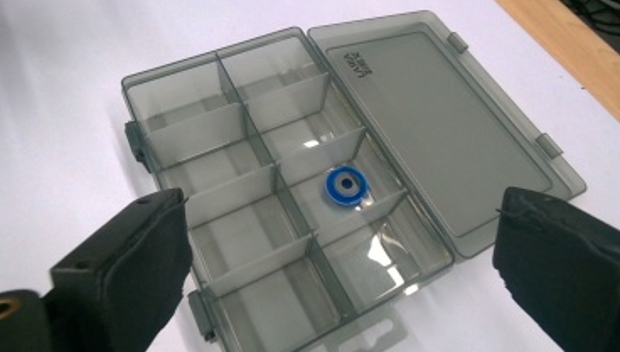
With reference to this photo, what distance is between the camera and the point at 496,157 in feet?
0.914

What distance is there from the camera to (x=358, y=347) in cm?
18.2

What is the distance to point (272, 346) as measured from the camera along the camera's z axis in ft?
0.688

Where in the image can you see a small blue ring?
(344, 186)

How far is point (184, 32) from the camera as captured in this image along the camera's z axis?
0.311m

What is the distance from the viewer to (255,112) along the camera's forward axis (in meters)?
0.246

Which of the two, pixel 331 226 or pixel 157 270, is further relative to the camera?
pixel 331 226

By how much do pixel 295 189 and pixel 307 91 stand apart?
0.224 feet

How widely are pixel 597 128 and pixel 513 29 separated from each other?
0.121 m

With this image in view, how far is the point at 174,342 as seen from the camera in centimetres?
20.6

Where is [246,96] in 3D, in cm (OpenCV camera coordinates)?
(-4.9, -6.2, 28.7)

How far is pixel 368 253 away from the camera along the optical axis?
0.239 m

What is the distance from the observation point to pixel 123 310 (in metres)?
0.063

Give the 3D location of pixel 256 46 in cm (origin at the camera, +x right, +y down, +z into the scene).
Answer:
(-3.8, -9.3, 26.4)

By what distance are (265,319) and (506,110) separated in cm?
24.4

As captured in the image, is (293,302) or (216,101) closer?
(293,302)

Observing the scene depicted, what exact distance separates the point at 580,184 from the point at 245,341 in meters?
0.261

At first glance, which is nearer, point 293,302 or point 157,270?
point 157,270
